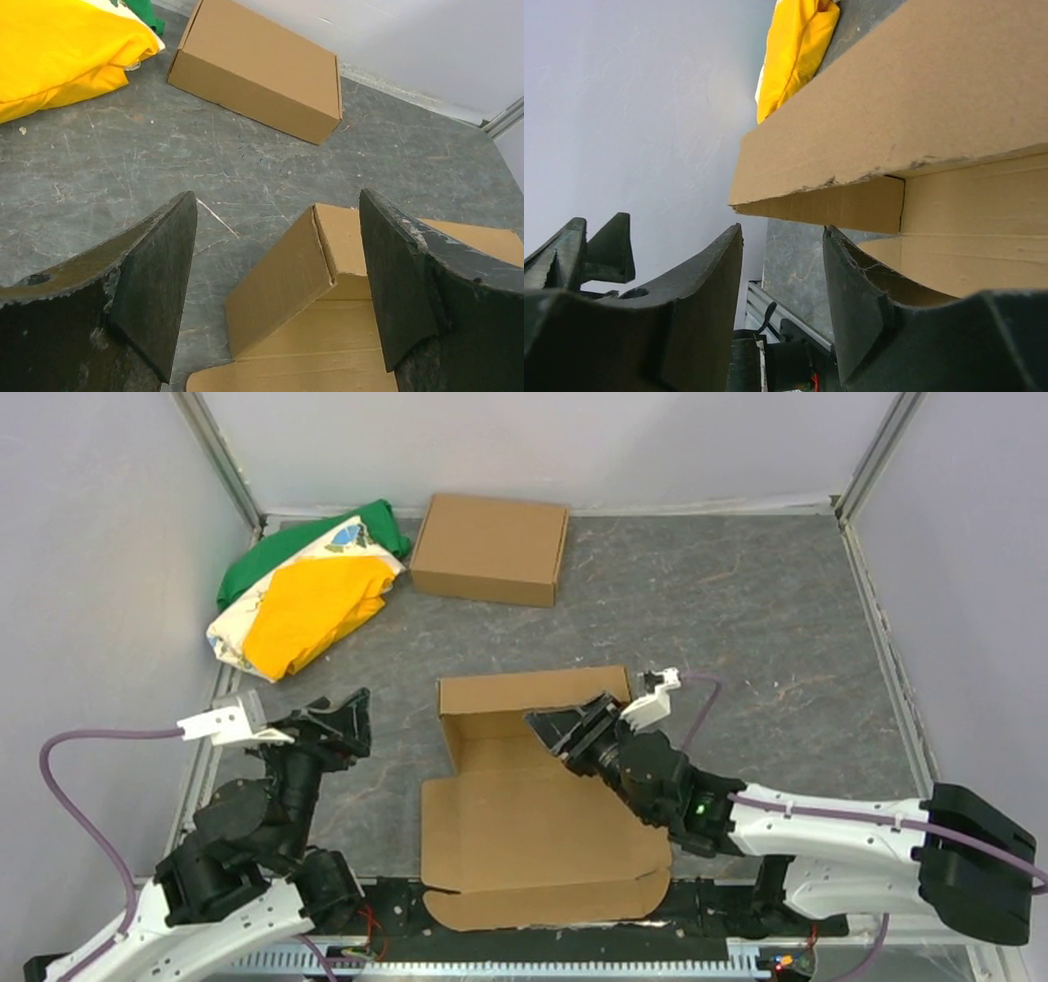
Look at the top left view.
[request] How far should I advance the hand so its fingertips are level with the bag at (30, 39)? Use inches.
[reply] 11.1 inches or so.
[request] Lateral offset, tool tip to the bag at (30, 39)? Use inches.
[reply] It's 10.4 inches to the left.
